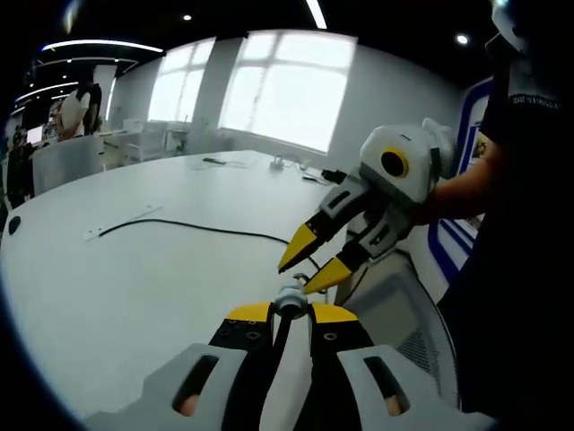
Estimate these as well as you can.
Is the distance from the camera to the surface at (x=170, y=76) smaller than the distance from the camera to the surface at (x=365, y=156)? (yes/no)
no
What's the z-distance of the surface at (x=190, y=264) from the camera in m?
Its depth is about 0.360 meters.
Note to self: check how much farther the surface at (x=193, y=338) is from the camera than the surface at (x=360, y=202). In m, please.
Around 0.038 meters deeper.
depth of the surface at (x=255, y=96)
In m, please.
It's about 2.235 meters away.
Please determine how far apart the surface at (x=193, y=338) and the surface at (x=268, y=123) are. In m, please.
2.557 meters
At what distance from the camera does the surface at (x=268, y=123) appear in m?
Depth: 2.317 meters.
